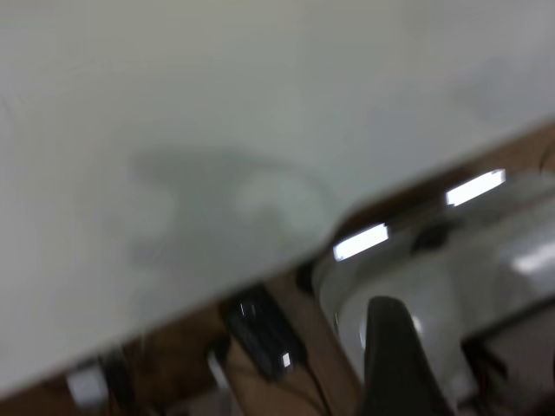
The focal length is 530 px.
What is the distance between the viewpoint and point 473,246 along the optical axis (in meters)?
0.815

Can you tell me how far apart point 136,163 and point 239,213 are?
0.323ft

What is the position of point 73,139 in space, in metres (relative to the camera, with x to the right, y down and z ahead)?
(-0.177, -0.063, 0.450)

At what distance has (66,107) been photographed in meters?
0.447

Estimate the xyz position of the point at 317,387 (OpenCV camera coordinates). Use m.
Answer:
(0.094, 0.473, 1.452)

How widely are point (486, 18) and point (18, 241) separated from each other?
0.451 metres

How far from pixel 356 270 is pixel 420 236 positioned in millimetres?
142

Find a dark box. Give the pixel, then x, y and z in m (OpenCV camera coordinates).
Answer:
(264, 333), at (-0.045, 0.293, 1.307)

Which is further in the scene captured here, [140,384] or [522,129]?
[140,384]

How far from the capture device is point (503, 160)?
1.268m

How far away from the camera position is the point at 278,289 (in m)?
1.406

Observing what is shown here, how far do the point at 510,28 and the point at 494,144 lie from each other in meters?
0.104

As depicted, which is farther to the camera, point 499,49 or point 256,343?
point 256,343

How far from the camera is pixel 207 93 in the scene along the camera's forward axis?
1.505ft

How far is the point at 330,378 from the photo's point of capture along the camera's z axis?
1450 millimetres

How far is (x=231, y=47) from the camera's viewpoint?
0.457 m

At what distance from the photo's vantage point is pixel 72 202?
456 mm
